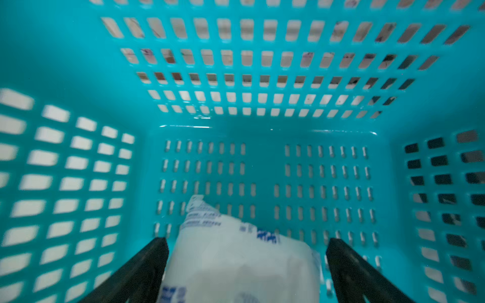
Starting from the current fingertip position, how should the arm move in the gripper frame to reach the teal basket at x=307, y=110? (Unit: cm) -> 4.6cm to the right, 5.6cm up, 6.4cm forward
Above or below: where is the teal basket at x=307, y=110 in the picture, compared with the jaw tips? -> above
